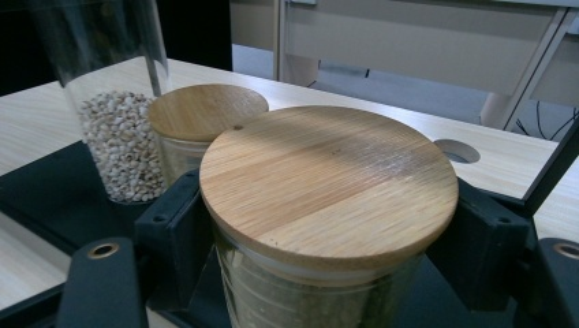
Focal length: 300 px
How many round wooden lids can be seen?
Two
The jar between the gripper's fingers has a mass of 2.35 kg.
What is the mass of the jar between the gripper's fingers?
2.35 kg
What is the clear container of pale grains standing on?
A flat black surface
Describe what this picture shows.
A gripper's dark fingers are around a clear jar with a round wooden lid, with another lidded jar and a clear container of pale grains behind it on a light wood table.
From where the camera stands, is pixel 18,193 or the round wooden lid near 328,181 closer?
The round wooden lid near 328,181
